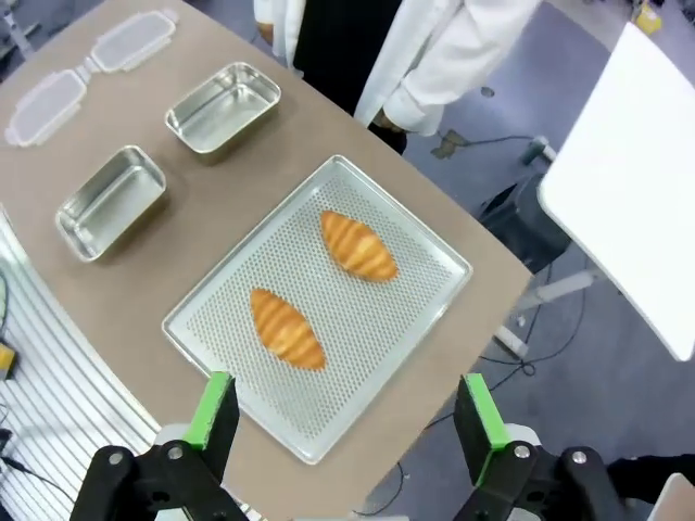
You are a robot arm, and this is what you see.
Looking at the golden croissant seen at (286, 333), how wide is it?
About 6.5 cm.

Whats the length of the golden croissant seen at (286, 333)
I'd say 13.6 cm.

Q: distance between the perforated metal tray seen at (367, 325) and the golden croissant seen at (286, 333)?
The distance is about 13.2 cm.

